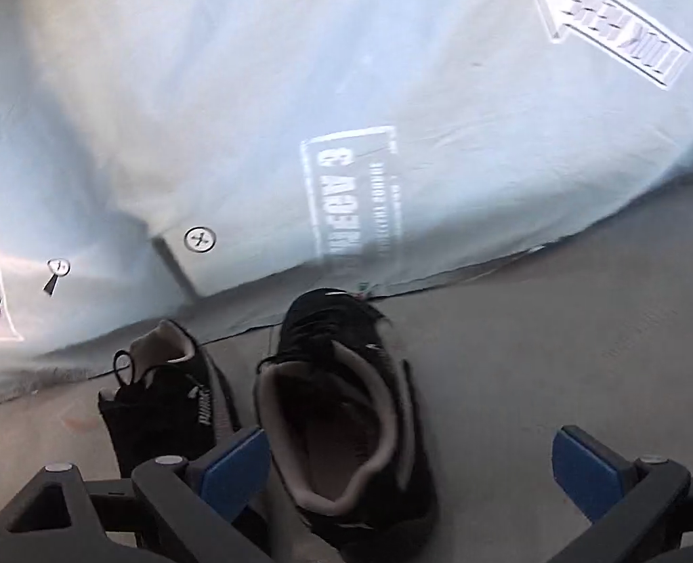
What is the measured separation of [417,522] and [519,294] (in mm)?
215

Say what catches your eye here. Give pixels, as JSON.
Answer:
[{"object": "shoes", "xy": [345, 431]}]

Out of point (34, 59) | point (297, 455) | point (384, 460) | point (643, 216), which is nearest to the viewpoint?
point (384, 460)

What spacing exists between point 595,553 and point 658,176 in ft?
1.439

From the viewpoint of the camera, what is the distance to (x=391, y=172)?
440 mm

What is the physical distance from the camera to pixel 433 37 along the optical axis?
364 millimetres

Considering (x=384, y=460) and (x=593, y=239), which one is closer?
(x=384, y=460)

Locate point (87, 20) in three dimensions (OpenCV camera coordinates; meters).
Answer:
(-0.216, -0.212, 0.334)

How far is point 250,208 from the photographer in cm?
46.6

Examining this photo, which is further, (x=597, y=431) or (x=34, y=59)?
(x=34, y=59)

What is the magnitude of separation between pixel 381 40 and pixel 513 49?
0.105 metres

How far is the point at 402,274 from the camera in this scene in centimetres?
46.2

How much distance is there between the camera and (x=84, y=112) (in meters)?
0.385

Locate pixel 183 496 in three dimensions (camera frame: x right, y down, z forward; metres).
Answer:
(-0.031, 0.038, 0.084)

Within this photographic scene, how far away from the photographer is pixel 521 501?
0.861 ft

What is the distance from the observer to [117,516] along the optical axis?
0.081 meters

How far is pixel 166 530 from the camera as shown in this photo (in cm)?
7.2

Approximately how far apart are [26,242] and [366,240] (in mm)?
372
